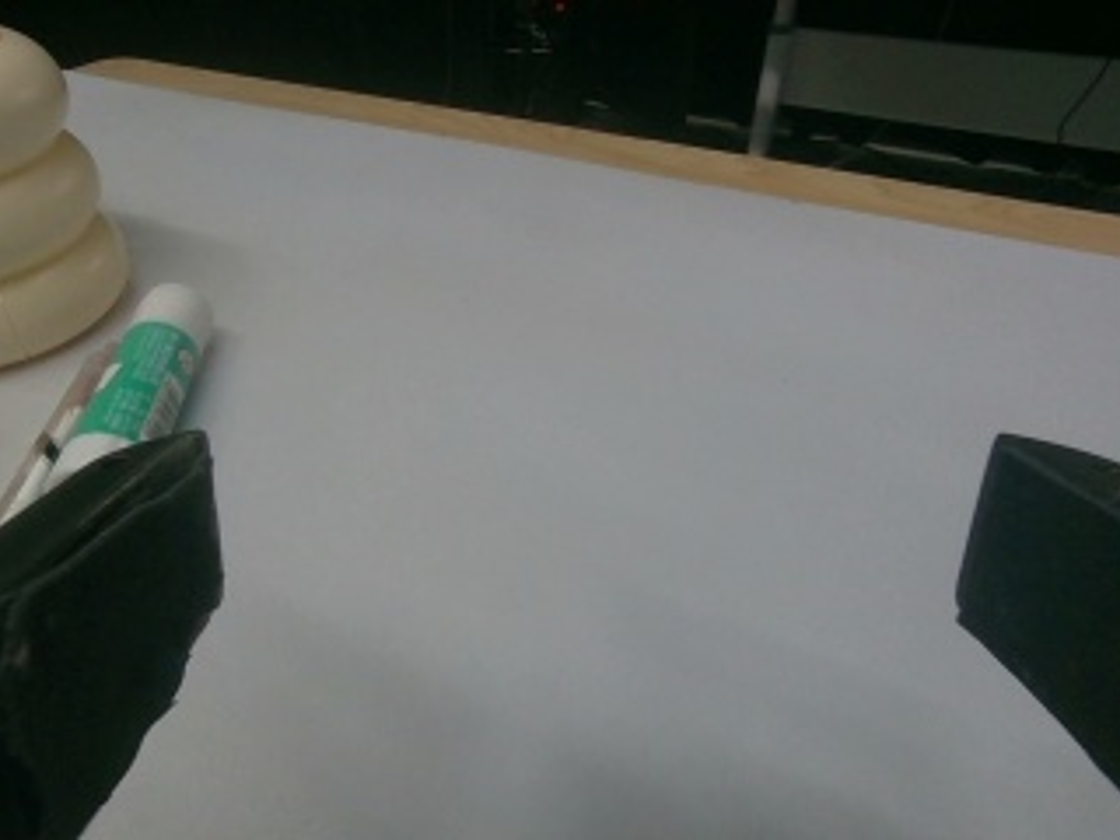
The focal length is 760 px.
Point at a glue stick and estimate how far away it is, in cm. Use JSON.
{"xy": [138, 400], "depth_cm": 22.6}
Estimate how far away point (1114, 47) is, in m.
1.32
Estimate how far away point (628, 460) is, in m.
0.24
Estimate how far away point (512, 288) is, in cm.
31.3
